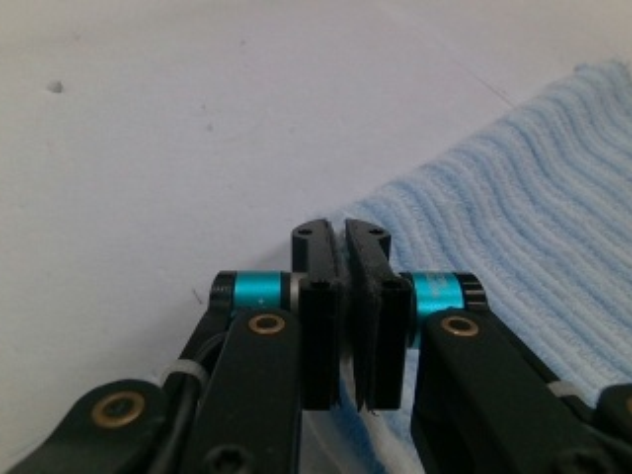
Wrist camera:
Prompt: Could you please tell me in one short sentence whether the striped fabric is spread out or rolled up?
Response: The striped fabric is spread out on the surface.

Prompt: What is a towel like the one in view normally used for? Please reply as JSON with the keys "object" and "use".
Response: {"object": "towel", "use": "drying or wiping things"}

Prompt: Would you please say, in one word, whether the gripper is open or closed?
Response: Closed

Prompt: how far away is the towel at pixel (567, 257) from point (182, 91)
No need to be exact. Reply in plain English.
Response: About 6 inches, straight-line.

